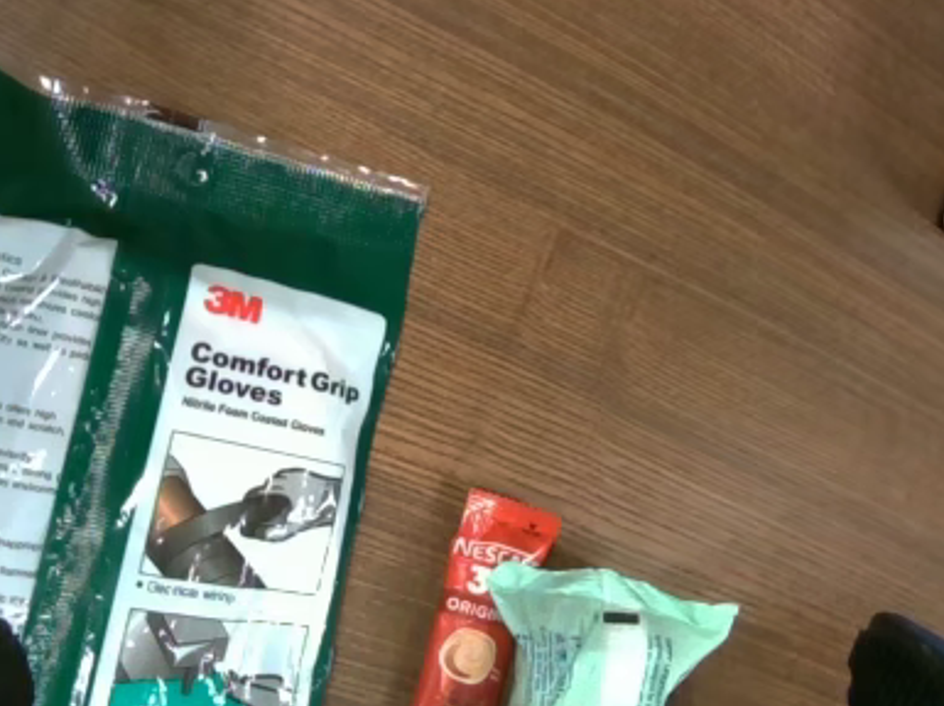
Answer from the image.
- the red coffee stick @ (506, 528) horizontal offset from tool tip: 1.9 centimeters right
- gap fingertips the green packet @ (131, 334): 15.1 centimeters
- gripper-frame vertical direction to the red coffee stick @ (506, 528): down
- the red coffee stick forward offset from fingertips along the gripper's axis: 13.5 centimeters
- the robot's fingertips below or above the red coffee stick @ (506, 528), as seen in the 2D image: below
